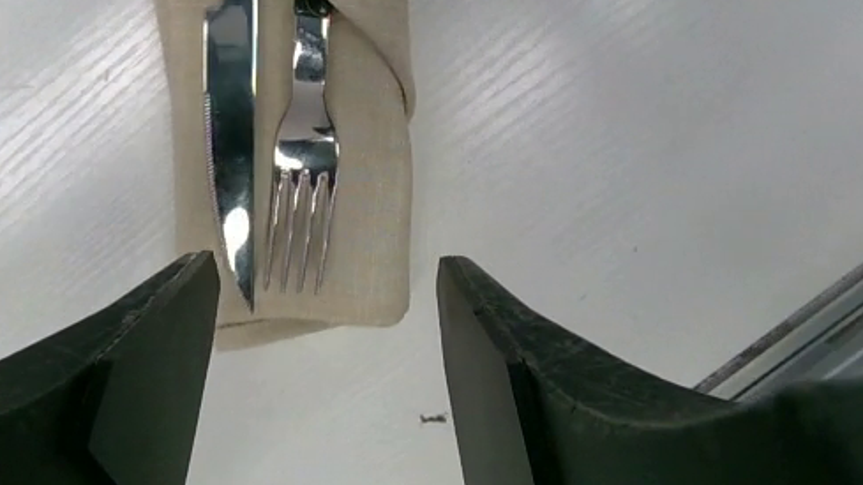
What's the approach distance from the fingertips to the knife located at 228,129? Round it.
9 centimetres forward.

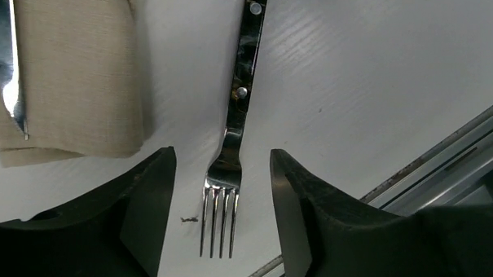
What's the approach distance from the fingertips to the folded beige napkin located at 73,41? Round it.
4 centimetres forward.

